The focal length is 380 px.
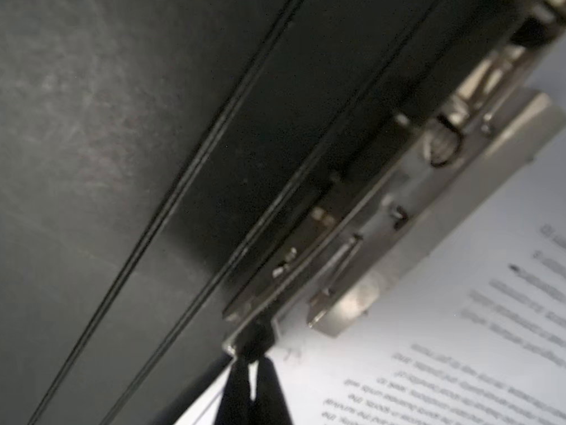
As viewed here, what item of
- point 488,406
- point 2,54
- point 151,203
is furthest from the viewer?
point 488,406

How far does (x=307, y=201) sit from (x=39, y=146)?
0.179 feet

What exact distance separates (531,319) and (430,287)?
0.110ft

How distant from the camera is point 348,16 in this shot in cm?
6.1

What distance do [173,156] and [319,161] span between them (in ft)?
0.097

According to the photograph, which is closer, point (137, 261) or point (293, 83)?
point (293, 83)

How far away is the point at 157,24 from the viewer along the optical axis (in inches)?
2.29

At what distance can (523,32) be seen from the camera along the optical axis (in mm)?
63

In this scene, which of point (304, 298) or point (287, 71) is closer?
point (287, 71)

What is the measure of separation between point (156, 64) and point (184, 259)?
44 mm

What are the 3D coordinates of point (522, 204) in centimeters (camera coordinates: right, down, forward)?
(5.2, -0.2, 8.7)

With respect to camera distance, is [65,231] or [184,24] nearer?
[184,24]

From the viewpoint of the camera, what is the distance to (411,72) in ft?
0.223

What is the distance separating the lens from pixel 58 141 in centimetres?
6.8

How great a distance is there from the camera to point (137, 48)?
60mm

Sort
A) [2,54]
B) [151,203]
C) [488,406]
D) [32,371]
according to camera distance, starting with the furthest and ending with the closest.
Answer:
1. [488,406]
2. [32,371]
3. [151,203]
4. [2,54]

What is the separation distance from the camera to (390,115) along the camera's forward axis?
0.073 meters

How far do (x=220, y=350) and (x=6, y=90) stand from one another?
0.264 ft

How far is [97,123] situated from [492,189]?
0.078 m

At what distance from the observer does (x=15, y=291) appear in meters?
0.089

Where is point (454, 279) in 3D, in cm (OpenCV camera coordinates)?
(4.2, 1.5, 9.9)

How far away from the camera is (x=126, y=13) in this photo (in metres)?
0.057

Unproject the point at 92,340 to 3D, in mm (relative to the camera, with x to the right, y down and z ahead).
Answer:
(-52, 32, 103)
